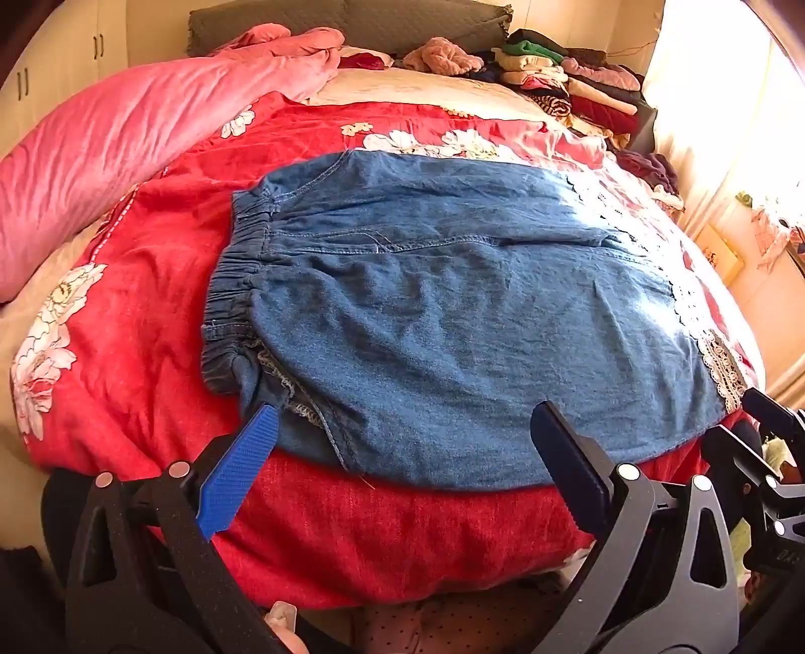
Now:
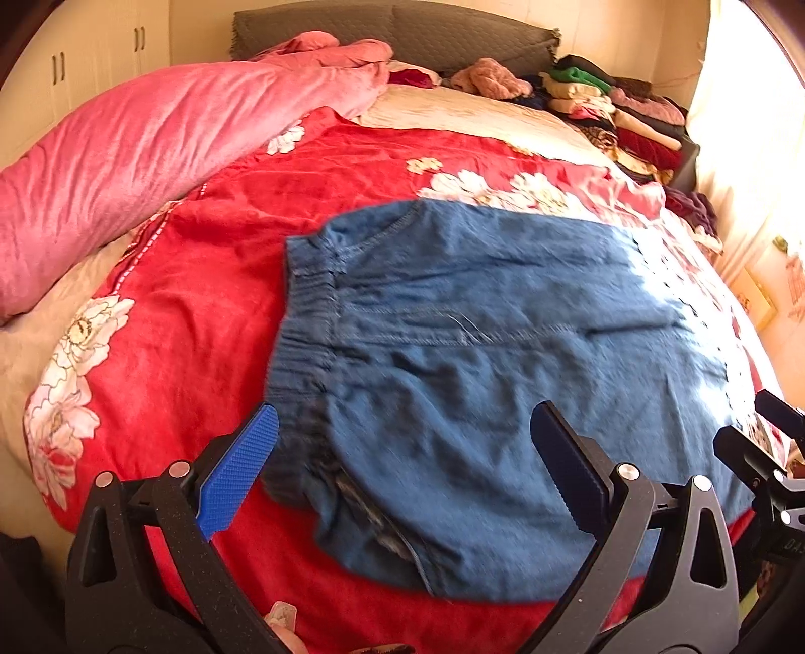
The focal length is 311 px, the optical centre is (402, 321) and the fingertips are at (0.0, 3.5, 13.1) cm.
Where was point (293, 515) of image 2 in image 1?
[227, 400]
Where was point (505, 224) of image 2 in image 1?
[427, 167]
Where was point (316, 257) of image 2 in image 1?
[255, 203]
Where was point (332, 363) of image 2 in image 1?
[260, 269]
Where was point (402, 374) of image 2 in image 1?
[317, 272]
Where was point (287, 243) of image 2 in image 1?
[233, 196]
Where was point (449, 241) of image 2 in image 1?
[368, 180]
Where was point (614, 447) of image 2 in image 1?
[535, 339]
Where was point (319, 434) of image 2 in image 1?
[245, 319]
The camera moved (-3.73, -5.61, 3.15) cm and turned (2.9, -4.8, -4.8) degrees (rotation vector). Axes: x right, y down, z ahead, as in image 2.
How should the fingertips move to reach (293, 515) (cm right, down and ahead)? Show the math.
In image 1: (227, 400)
Lens distortion: too large to triangulate
Depth by eye ≈ 13.6 cm
Right of the camera ≈ -5.8 cm
Down from the camera ≈ 10.5 cm
Offset = (right, down, depth) - fingertips = (-5.8, 10.5, 13.6) - (0.0, 3.5, 13.1) = (-5.8, 7.0, 0.5) cm
Would the fingertips close on that exact spot? no
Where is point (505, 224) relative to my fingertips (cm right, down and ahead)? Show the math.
In image 1: (427, 167)
Lens distortion: too large to triangulate
Depth by eye ≈ 29.8 cm
Right of the camera ≈ 10.7 cm
Down from the camera ≈ -10.1 cm
Offset = (right, down, depth) - fingertips = (10.7, -10.1, 29.8) - (0.0, 3.5, 13.1) = (10.7, -13.6, 16.7) cm
Would the fingertips close on that exact spot? no
